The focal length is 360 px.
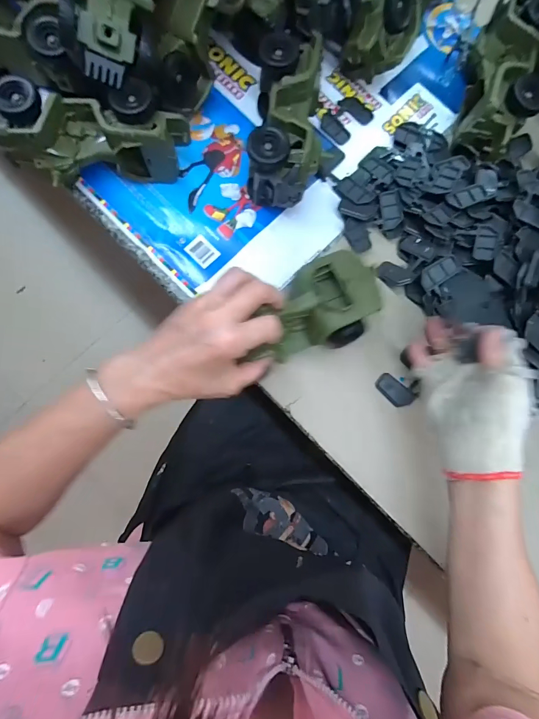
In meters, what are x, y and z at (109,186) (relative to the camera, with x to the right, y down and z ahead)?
(-0.190, -0.205, 0.425)

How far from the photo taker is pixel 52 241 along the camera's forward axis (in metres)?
1.824

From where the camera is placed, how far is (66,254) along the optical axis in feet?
6.260

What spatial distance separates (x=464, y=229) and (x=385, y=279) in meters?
0.108

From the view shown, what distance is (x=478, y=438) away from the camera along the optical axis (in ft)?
1.012

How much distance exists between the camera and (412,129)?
1.495 feet

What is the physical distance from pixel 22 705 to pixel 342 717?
0.473 ft

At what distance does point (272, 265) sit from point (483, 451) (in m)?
0.290

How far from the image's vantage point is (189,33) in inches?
14.63

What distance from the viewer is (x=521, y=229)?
398mm

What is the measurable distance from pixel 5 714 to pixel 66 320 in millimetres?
2095

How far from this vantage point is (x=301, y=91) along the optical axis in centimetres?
39.5

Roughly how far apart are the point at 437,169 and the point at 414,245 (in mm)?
92

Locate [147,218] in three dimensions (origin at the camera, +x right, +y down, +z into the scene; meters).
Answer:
(-0.144, -0.167, 0.425)

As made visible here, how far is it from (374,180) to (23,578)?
48.8 cm

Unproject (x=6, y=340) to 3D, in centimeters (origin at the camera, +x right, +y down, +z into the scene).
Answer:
(-128.2, -9.4, 174.4)

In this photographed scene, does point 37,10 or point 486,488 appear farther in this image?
point 37,10

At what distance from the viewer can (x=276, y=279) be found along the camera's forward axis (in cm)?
42.7

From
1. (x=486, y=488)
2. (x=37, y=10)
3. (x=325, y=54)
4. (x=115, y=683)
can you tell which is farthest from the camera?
(x=325, y=54)

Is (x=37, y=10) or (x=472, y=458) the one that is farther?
(x=37, y=10)

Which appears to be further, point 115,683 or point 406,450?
point 406,450

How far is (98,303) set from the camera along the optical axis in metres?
2.069

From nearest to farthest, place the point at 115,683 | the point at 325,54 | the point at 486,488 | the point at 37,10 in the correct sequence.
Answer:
1. the point at 115,683
2. the point at 486,488
3. the point at 37,10
4. the point at 325,54
